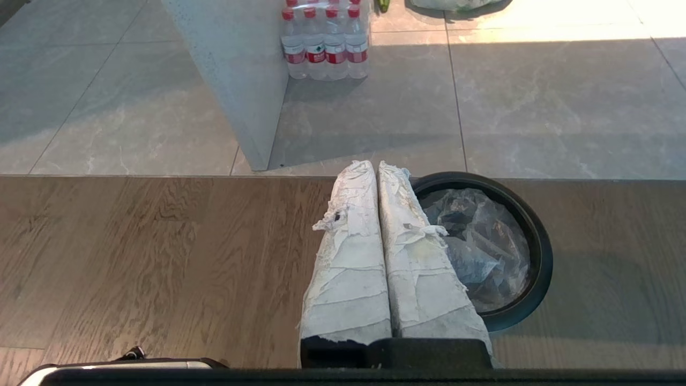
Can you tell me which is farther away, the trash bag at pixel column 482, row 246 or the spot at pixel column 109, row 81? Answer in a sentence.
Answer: Ranking the trash bag at pixel column 482, row 246 and the spot at pixel column 109, row 81 by depth, the farther comes out as the spot at pixel column 109, row 81.
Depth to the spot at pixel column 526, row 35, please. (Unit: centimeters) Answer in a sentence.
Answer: The spot at pixel column 526, row 35 sits 116.8 centimeters from the camera.
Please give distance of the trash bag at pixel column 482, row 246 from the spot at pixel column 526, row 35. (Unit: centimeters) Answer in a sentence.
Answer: The Euclidean distance from the trash bag at pixel column 482, row 246 to the spot at pixel column 526, row 35 measures 105.4 centimeters.
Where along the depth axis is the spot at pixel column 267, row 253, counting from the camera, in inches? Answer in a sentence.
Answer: The spot at pixel column 267, row 253 sits 31.5 inches from the camera.
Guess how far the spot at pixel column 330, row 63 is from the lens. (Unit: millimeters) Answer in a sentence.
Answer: The spot at pixel column 330, row 63 has a depth from the camera of 1054 millimeters.
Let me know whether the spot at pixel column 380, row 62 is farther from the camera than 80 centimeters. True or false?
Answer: True.
